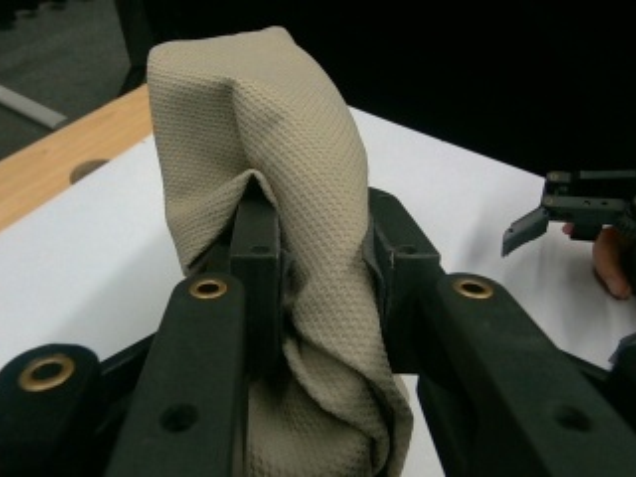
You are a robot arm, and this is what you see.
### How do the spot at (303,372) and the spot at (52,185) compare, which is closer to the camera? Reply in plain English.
The spot at (303,372), I think.

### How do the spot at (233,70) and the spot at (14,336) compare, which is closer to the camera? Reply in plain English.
The spot at (233,70), I think.

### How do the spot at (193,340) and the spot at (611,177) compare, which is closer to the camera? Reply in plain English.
The spot at (193,340), I think.

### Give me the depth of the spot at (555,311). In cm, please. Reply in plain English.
35.5 cm, roughly.

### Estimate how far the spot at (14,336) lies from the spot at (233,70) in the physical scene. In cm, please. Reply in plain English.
Somewhere around 25.1 cm.

